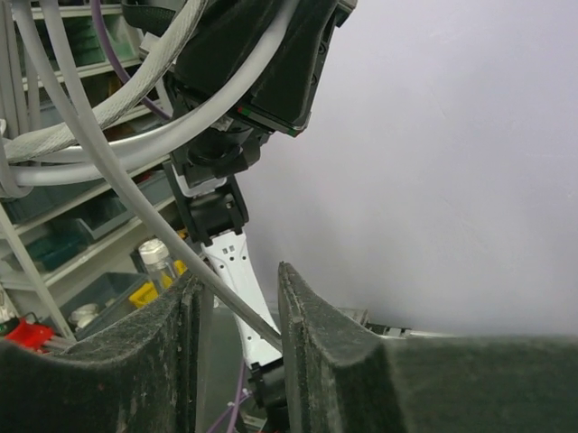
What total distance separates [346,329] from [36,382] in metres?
0.06

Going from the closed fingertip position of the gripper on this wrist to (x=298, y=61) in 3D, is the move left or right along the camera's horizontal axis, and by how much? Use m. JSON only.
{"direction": "right", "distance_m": 0.020}

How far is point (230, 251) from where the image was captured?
0.55 metres

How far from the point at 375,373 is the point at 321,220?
0.75 meters

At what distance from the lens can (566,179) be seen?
57.9 centimetres

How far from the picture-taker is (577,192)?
1.906 feet

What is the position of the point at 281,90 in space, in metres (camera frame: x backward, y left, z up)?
(-0.150, 0.003, 0.048)

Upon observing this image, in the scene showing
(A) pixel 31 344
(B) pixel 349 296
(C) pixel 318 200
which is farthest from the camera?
(A) pixel 31 344

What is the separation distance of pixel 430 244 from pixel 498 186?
0.484 ft

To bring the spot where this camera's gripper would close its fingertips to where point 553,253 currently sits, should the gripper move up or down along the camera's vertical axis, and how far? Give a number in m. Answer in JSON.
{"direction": "down", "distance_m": 0.038}

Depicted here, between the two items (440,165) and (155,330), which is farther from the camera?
(440,165)

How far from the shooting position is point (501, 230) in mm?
648

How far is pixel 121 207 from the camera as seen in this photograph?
2293 millimetres

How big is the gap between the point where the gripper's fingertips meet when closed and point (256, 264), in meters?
0.77

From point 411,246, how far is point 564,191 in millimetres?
240

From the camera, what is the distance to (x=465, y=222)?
2.182 ft

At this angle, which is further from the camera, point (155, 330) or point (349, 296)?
point (349, 296)

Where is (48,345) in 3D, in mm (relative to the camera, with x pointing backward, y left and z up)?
(-963, 625, -335)

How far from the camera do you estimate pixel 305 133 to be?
2.328 ft

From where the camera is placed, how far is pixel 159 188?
8.105ft

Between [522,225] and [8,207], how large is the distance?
2.04m

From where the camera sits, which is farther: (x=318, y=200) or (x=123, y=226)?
(x=123, y=226)

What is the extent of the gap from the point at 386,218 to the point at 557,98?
298 mm

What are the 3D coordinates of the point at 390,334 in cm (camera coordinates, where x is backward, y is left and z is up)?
(-77.6, -19.6, -22.9)

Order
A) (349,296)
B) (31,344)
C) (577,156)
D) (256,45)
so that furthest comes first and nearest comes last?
(31,344), (349,296), (577,156), (256,45)

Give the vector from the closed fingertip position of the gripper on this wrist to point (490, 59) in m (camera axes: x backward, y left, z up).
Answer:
(-0.402, -0.289, 0.232)

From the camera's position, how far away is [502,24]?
528mm
